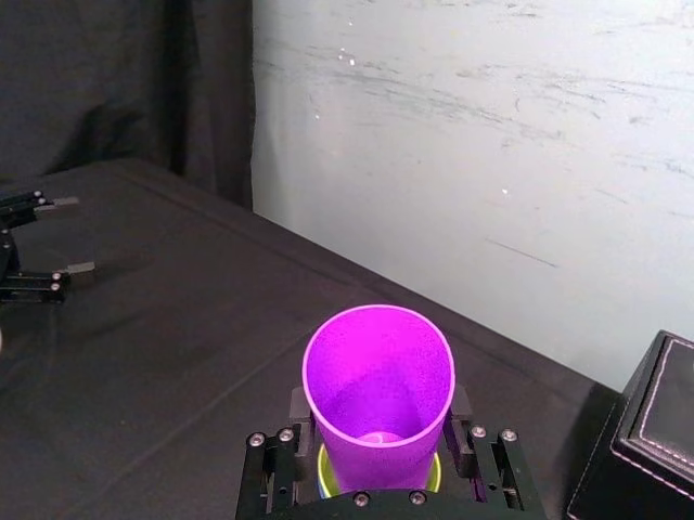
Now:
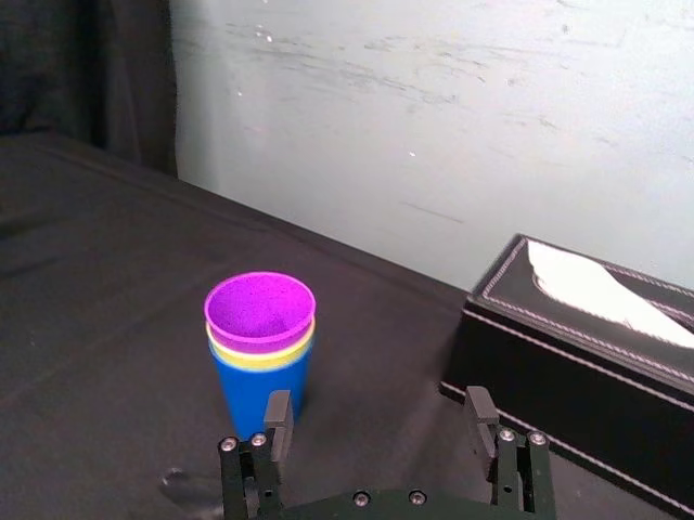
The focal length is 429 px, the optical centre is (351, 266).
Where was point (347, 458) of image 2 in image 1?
out of view
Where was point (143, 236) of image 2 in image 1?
[226, 287]
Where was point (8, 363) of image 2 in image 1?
[100, 445]
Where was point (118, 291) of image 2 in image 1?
[204, 358]
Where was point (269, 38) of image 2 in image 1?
[352, 61]
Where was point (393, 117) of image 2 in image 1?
[485, 150]
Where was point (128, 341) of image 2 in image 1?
[216, 425]
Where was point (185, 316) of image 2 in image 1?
[273, 394]
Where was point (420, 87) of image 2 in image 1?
[519, 120]
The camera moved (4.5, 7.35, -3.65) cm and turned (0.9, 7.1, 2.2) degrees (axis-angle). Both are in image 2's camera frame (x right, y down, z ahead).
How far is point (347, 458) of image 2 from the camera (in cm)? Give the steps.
Match in image 1: out of view, so can't triangulate
Depth by eye: about 28.7 cm
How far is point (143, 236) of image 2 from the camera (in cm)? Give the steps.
Match in image 1: (226, 287)
Lens distortion: small
Without the rotation = (226, 287) rotated by (-0.9, -7.1, -2.2) degrees = (167, 301)
Disparity in y = 301 - 236 = 65 px
Pixels from centre = 301 - 266 = 35 px
Depth = (focal length * move down - pixels from centre * move ahead) / disparity = (429 * 7.35 - 35 * (-3.65)) / 65 = (3153.15 - (-127.75)) / 65 = 3280.9 / 65 = 50.5 cm
